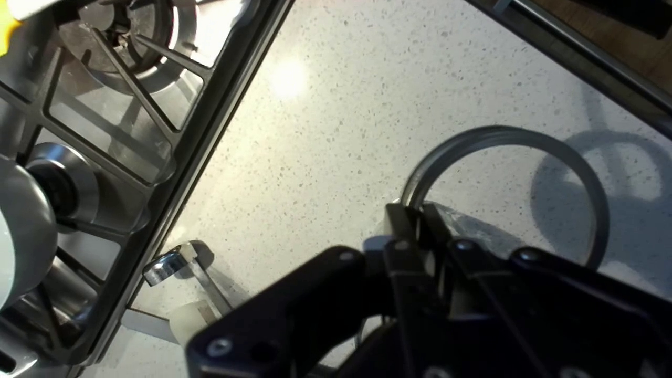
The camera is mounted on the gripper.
depth of the surface at (1,193)
[inches]
Answer: 14in
Is the surface at (95,200) less than 7.9in away from where the picture was taken? (Y/N)
Answer: N
From this vantage point, how far off is the surface at (581,79) in inches?
Answer: 13in
Estimate how far from the lens the surface at (444,290) is. [inches]
Answer: 5in
Find the distance between the surface at (95,200) and the surface at (444,290). [inches]
Answer: 19in
